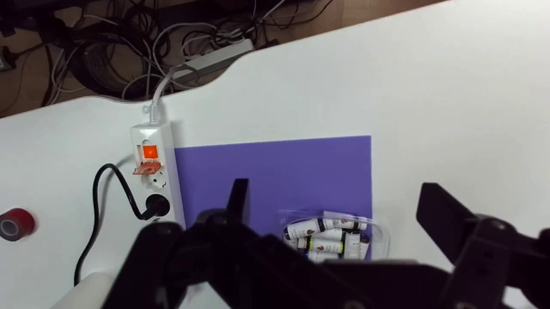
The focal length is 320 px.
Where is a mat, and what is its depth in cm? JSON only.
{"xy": [275, 172], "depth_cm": 51.8}
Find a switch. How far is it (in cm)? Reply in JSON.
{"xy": [151, 151], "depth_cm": 47.3}
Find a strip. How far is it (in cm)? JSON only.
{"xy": [171, 178], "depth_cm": 49.3}
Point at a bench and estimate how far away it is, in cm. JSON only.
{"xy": [430, 107], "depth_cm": 48.1}
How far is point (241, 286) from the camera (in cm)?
9.8
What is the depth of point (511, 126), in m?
0.485
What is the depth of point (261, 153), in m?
0.510
